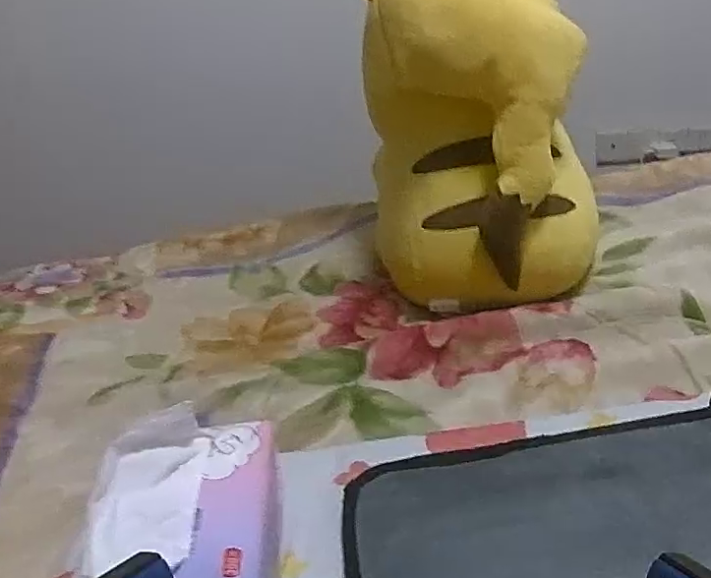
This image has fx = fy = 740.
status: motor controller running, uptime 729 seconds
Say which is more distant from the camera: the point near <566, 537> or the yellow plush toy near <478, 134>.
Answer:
the yellow plush toy
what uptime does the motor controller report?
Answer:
it reports an uptime of 729 seconds.
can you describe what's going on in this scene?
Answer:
a yellow plush toy sits with its back to the camera on a floral cloth, up against a plain wall. in front of it there's a pack of tissues on the left and a grey mat with a black border on the right. the dark tips of a gripper poke in at the bottom edge.
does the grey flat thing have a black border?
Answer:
yes, it does.
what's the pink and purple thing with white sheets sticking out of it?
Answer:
it's a pack of tissues.
